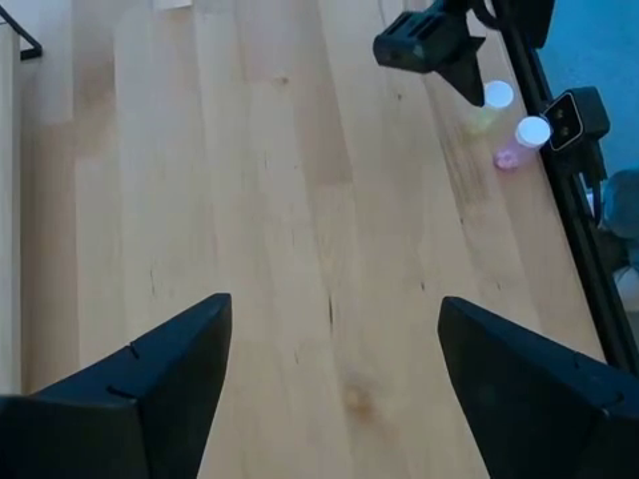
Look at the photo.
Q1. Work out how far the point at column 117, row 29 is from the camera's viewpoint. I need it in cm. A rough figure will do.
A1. 48

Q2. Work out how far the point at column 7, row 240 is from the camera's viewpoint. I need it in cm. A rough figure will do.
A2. 37

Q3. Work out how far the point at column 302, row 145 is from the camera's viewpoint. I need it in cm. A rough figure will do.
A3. 44

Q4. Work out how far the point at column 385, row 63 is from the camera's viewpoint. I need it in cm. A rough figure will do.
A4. 30

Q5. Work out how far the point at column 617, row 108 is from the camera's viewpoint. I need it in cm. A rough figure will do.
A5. 144

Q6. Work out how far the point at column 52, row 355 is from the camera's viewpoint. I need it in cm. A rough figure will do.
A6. 39

